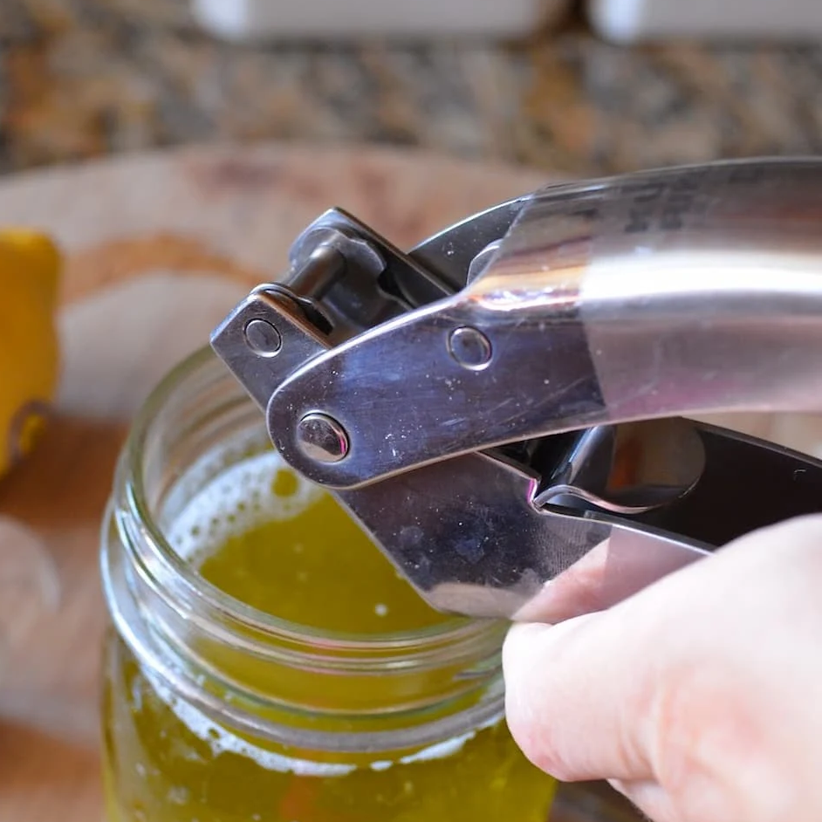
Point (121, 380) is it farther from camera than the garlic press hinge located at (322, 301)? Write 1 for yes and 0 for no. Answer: 1
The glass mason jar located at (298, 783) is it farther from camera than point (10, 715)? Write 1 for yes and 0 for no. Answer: 0
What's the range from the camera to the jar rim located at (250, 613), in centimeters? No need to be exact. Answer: 38 cm.
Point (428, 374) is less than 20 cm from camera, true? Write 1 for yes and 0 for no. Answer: 0
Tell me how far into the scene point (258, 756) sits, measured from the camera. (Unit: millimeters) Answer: 398 mm.
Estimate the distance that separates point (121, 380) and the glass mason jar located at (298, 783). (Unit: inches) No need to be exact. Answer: 7 in.
